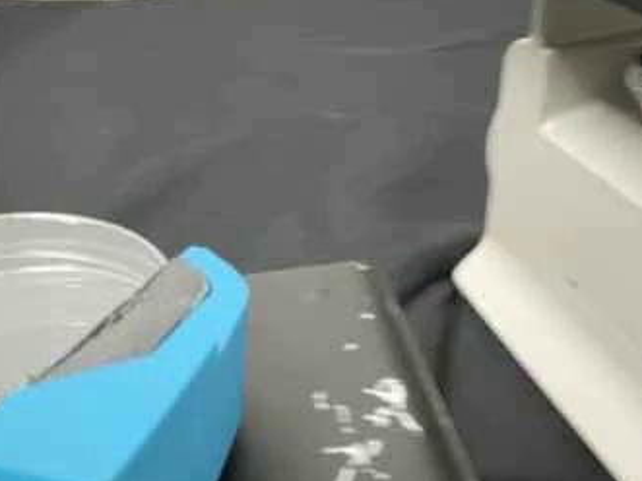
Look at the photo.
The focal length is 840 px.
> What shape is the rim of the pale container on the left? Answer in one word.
Round
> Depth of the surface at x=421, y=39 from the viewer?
27.0 in.
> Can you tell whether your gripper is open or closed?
No, only one finger of the gripper is clearly in view, so I can't tell.
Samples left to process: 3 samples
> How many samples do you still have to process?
3 samples
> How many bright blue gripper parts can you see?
Just one
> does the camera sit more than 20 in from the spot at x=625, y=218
No.
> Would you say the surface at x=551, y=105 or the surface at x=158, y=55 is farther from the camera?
The surface at x=158, y=55.
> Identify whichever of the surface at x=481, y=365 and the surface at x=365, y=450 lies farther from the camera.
The surface at x=481, y=365.
